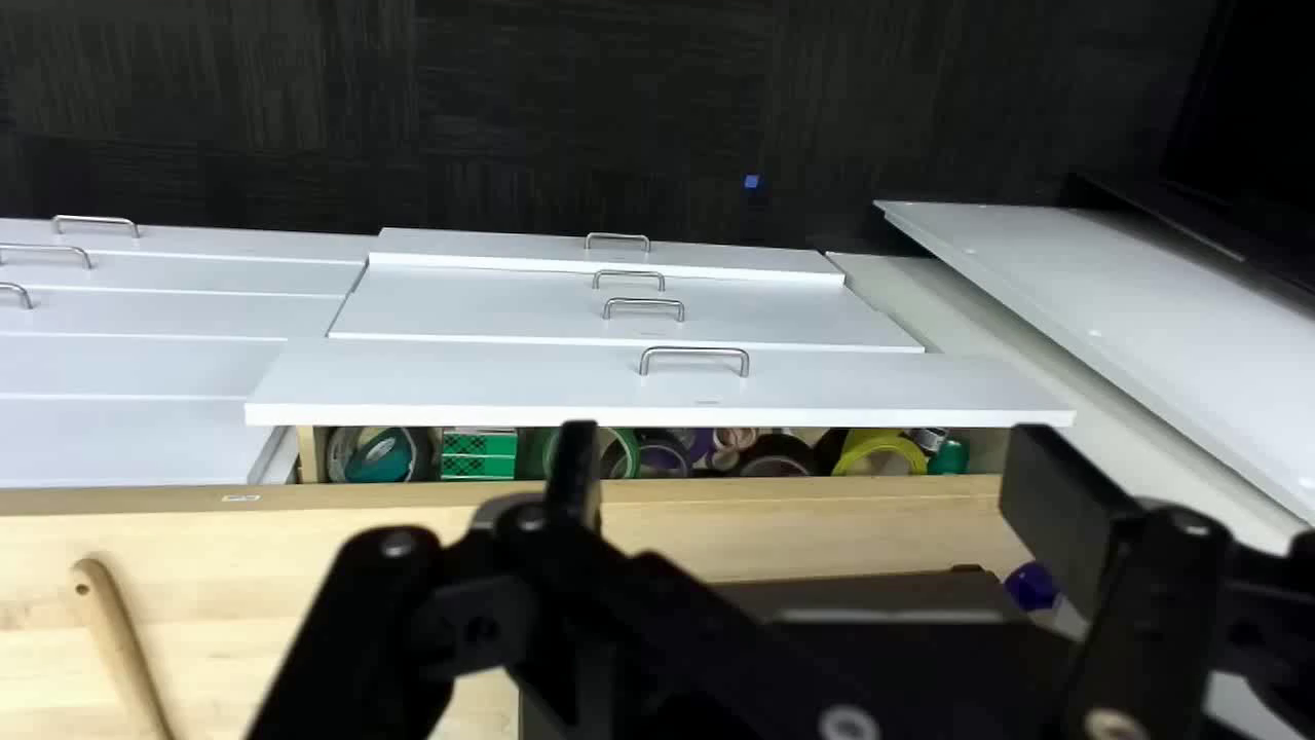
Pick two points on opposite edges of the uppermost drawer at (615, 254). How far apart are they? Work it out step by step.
Real size ≈ 76.3 cm
Opposite edges: (376, 243), (832, 264)
Apparent size = √((832 − 376)² + (264 − 243)²) = 456 px
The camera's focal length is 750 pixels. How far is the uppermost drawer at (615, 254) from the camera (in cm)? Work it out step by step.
Distance from the camera = focal length × real size / apparent size = 750 × 76.3 / 456 = 125.5 cm
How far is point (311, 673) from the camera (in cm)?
8.4
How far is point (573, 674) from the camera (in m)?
0.100
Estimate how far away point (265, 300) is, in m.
0.992
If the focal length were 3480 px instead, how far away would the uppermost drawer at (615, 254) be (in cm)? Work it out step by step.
Distance from the camera = focal length × real size / apparent size = 3480 × 76.3 / 456 = 582.3 cm
